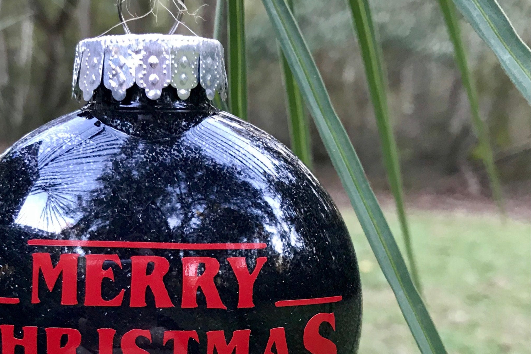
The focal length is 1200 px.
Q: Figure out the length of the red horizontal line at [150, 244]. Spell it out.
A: two inches
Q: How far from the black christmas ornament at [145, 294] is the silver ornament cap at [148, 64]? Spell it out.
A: two inches
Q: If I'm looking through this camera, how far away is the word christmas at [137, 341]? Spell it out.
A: nine inches
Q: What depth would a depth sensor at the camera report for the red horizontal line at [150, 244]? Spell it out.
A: nine inches
